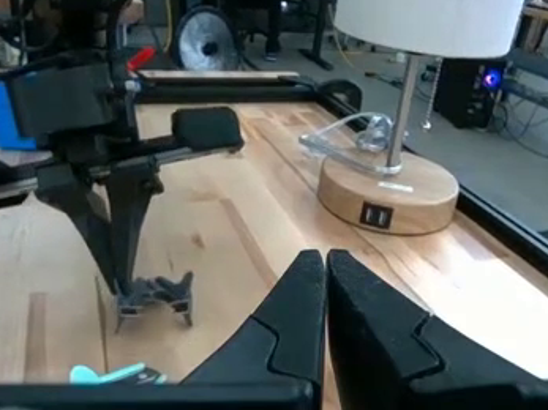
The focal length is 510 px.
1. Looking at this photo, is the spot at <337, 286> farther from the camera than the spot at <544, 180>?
No.
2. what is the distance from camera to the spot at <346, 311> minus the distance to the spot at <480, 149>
-305 cm.
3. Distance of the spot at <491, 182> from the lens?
271 cm.
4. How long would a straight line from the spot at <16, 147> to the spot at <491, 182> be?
260 cm.
